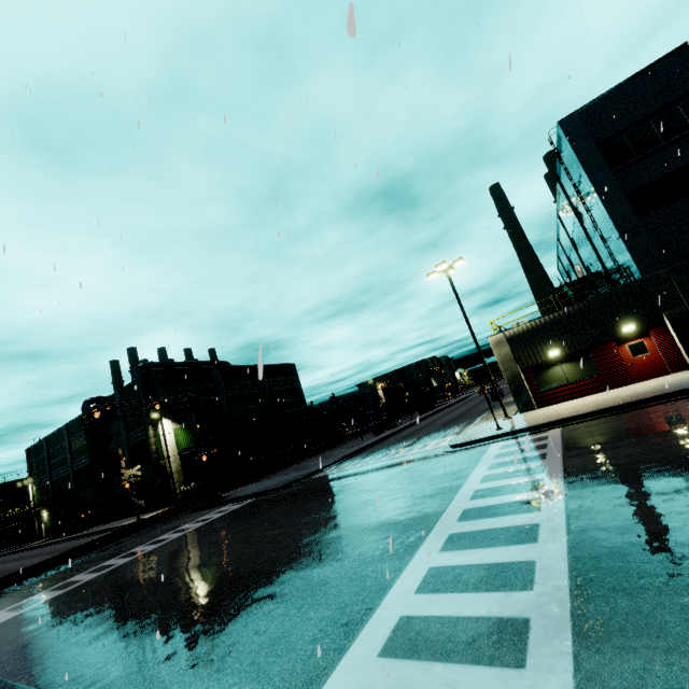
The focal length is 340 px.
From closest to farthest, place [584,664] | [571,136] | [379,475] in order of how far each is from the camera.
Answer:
1. [584,664]
2. [379,475]
3. [571,136]

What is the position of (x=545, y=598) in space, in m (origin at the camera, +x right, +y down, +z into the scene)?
(2.69, 3.40, 4.62)

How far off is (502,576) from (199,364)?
149 ft

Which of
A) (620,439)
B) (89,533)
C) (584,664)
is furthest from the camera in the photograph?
(89,533)

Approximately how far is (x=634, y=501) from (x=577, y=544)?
1809 mm

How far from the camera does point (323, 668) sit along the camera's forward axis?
184 inches

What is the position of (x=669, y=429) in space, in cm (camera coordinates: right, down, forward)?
(926, 241, 983)

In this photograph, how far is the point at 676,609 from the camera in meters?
3.77

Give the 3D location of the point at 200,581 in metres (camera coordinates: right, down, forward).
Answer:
(-4.14, 6.84, 9.93)

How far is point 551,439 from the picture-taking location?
13.0 meters

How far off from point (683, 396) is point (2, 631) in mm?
25126

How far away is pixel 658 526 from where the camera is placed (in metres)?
5.38

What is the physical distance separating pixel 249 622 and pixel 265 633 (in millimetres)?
770

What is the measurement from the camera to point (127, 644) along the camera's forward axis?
7.41 metres

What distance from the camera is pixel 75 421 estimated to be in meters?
49.2

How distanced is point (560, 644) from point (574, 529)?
2.86m

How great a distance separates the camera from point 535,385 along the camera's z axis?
2019 centimetres

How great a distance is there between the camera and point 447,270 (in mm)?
22016

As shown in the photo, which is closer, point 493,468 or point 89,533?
point 493,468

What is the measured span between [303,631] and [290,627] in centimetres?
39

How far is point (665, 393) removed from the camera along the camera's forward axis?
13117mm

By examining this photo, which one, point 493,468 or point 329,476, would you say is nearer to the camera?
point 493,468

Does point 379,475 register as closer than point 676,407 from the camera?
No
